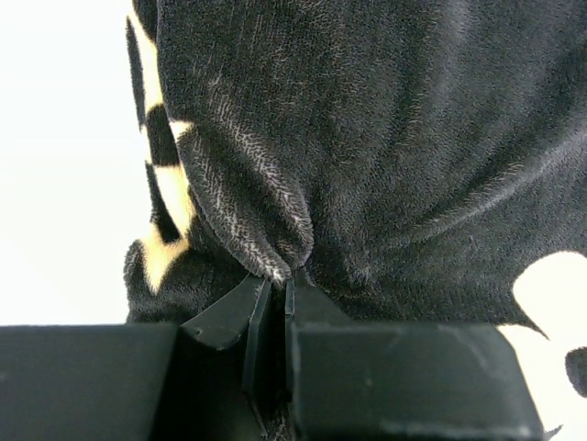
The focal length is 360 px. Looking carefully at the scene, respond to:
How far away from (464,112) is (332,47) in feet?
0.197

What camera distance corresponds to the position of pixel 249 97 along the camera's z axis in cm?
13.3

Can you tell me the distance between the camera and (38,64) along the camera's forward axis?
7.25 inches

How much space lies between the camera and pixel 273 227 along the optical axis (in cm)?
13.1

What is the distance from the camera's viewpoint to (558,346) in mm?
159

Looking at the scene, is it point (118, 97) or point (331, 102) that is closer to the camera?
point (331, 102)

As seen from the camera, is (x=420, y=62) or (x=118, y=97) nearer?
(x=420, y=62)

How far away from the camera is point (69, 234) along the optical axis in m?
0.199

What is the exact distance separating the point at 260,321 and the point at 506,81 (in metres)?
0.142

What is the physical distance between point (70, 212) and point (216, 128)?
12.1cm

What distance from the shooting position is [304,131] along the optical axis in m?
0.140

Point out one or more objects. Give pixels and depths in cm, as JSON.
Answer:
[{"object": "velvet", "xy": [413, 138], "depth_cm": 14.2}]

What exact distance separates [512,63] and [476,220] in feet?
0.220

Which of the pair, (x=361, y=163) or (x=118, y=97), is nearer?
(x=361, y=163)

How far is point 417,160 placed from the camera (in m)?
0.143

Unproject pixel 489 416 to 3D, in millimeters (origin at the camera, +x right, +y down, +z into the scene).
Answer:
(16, 16, 29)

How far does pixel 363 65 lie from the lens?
137 mm

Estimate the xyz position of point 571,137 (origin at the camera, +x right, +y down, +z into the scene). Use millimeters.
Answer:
(117, -37, 150)
